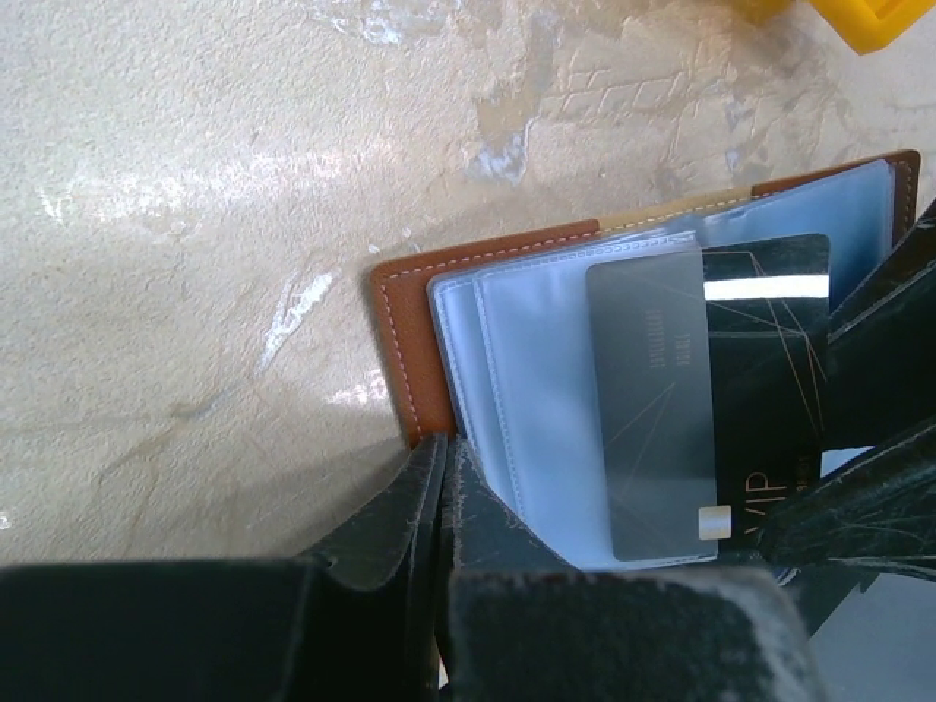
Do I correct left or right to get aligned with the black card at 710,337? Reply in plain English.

Right, as far as I can tell.

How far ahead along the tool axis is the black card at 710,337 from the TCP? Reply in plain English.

Still 1.1 cm.

